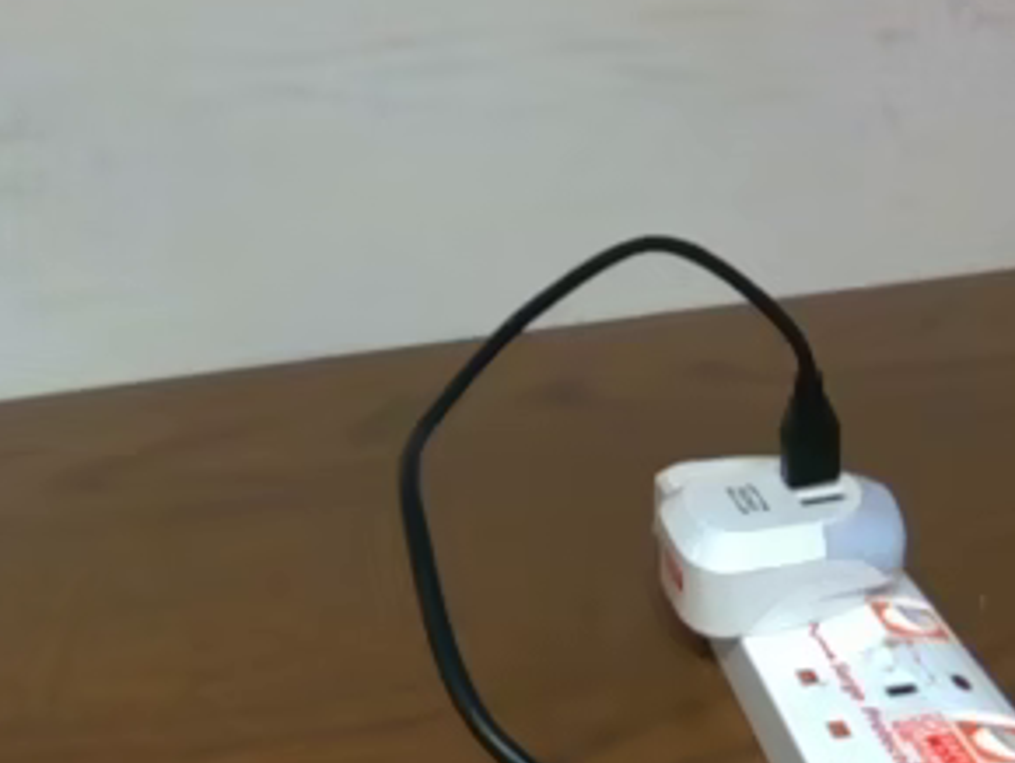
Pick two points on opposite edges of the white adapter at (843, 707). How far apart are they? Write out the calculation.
True span ≈ 6.8 cm
Edge pixels: (765, 751), (961, 643)
Span in the image = √((961 - 765)² + (751 - 643)²) = 224 px
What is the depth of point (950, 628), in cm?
37.3
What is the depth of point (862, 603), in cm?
34.3
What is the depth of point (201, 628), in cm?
42.3
